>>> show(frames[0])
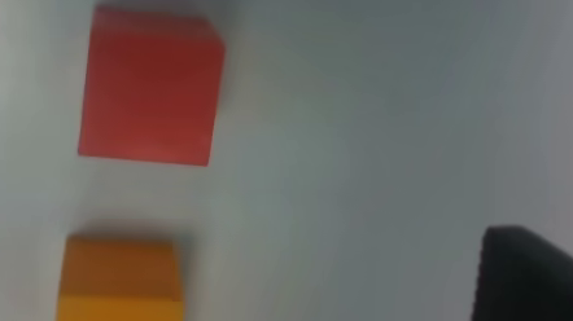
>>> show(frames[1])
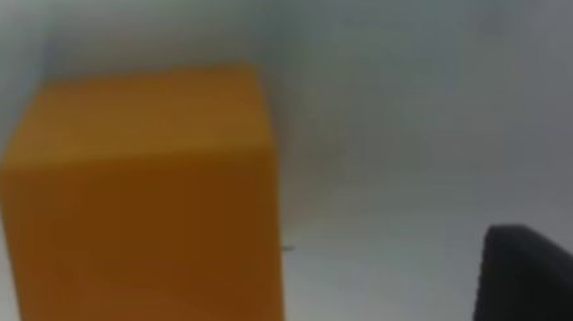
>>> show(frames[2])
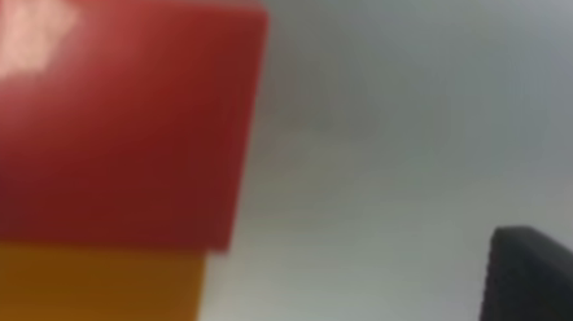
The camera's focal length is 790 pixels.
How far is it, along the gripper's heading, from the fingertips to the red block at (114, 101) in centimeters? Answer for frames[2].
I'd say 0.8 centimetres.
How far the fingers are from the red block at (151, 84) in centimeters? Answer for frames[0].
Roughly 12.0 centimetres.
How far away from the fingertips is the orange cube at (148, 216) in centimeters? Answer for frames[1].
The fingertips are 1.1 centimetres from the orange cube at (148, 216).
